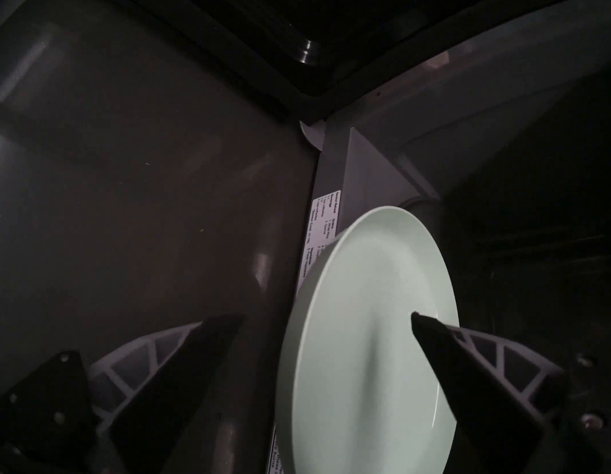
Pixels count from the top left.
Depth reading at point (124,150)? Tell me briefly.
The camera is 0.143 m from point (124,150).
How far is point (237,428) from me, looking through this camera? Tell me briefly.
About 0.153 m.
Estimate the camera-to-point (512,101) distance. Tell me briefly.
Approximately 0.164 m.
